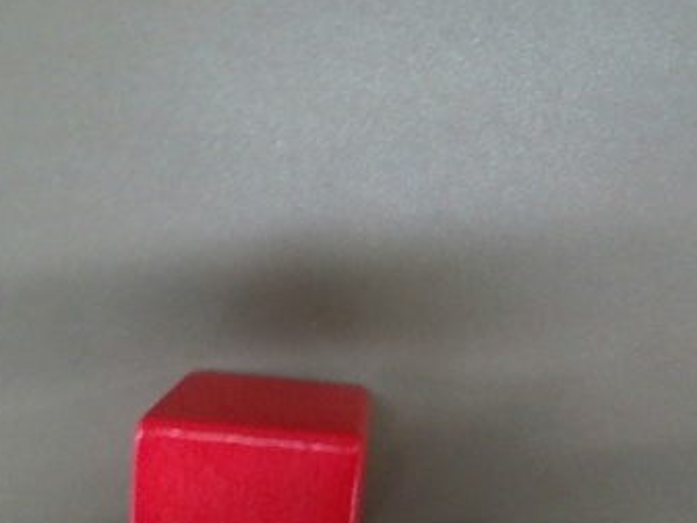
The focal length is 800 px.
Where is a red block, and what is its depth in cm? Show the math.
Location: (249, 462)
Edge pixels: (133, 497), (358, 517)
Apparent span = √((358 - 133)² + (517 - 497)²) = 226 px
Real span ≈ 5.0 cm
Depth = focal length × real span / apparent span = 800 × 5.0 / 226 = 17.7 cm
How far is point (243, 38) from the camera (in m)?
0.202
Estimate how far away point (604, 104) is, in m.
0.208
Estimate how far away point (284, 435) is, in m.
0.176
